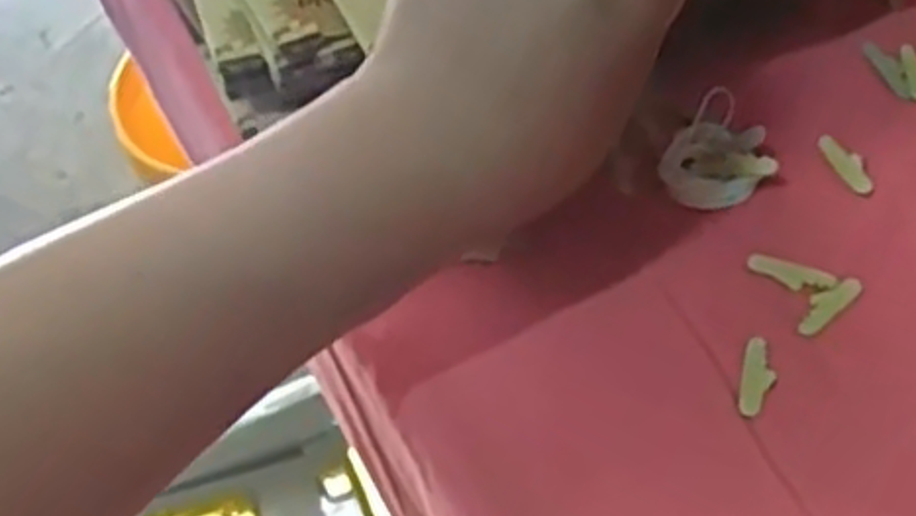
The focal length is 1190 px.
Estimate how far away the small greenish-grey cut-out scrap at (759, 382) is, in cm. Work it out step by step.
Edge pixels: (762, 337), (749, 419)
Real size ≈ 2.4 cm
Size in the image = √((762 − 749)² + (419 − 337)²) = 83 px
Depth = focal length × real size / size in the image = 1190 × 2.4 / 83 = 34.4 cm
